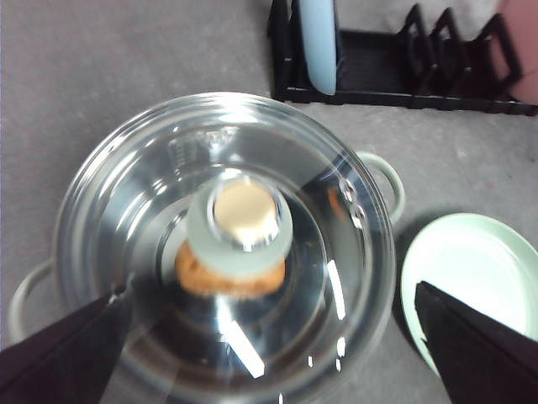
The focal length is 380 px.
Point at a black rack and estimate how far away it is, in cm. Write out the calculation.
Location: (409, 67)
Edges: (400, 105), (406, 18)
Apparent size = √((406 - 400)² + (105 - 18)²) = 87 px
True size ≈ 12.2 cm
Distance = focal length · true size / apparent size = 380 · 12.2 / 87 = 53.3 cm
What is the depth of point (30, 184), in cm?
40.3
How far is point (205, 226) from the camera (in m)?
0.240
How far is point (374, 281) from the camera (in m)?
0.298
